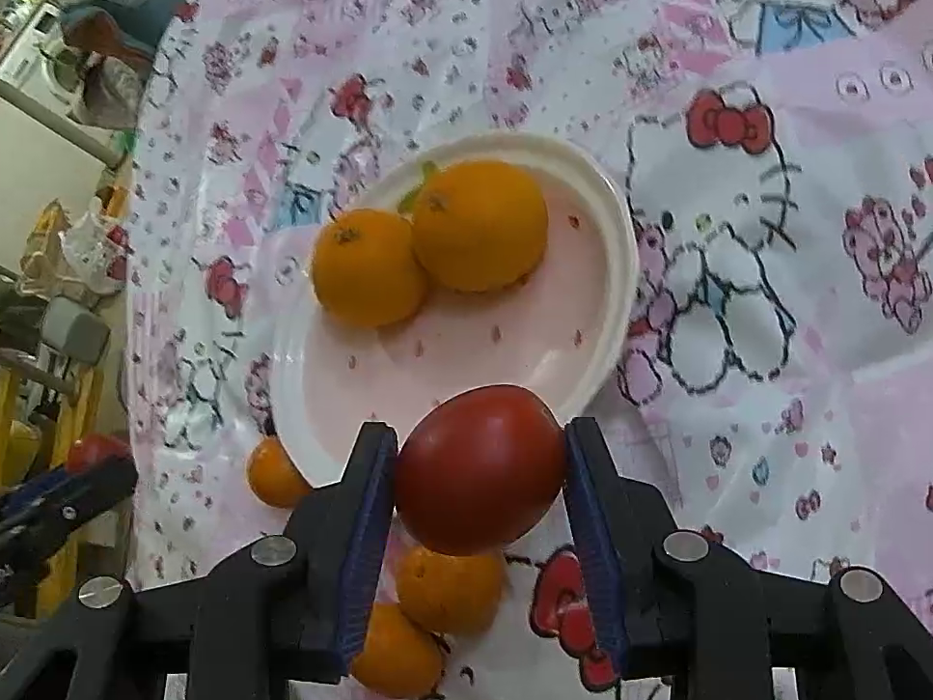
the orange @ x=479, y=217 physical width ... 6.0 centimeters.
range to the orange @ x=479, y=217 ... 25.2 centimeters.
